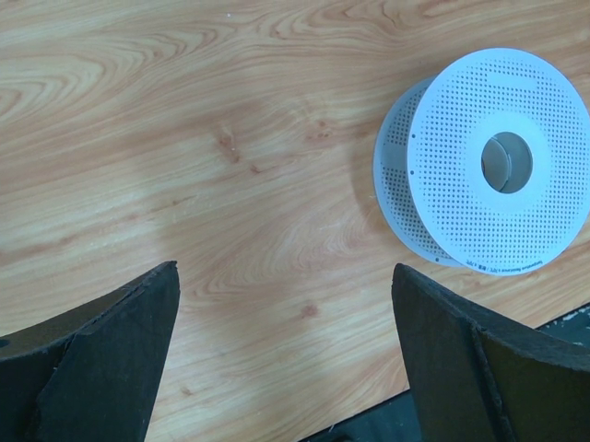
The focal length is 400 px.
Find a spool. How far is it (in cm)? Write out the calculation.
Location: (451, 203)
Endpoints: (485, 50), (485, 272)
Apparent size = 272 − 50 = 222 px
Physical size ≈ 19.1 cm
Depth = focal length × physical size / apparent size = 400 × 19.1 / 222 = 34.4 cm
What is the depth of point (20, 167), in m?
0.319
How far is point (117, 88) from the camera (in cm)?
33.5
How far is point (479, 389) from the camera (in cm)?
8.1
